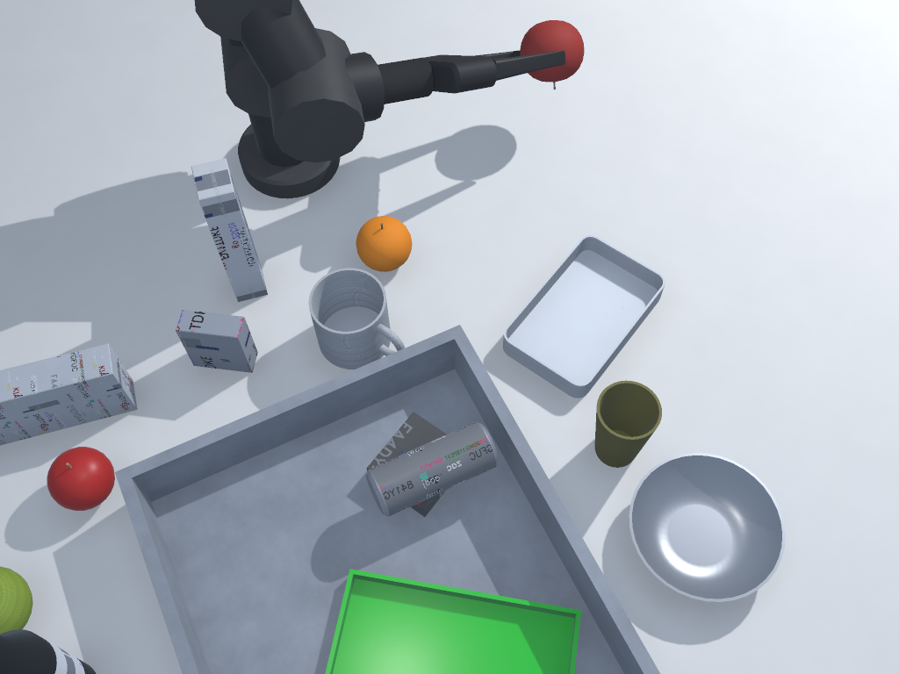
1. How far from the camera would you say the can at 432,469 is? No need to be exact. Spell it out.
Nine hundred eighty-eight millimetres
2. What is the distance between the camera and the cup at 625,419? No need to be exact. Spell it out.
One thousand sixty-eight millimetres
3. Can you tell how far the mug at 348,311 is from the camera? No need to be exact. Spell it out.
One thousand one hundred seventy-two millimetres
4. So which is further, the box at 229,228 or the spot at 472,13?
The spot at 472,13
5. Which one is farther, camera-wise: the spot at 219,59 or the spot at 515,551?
The spot at 219,59
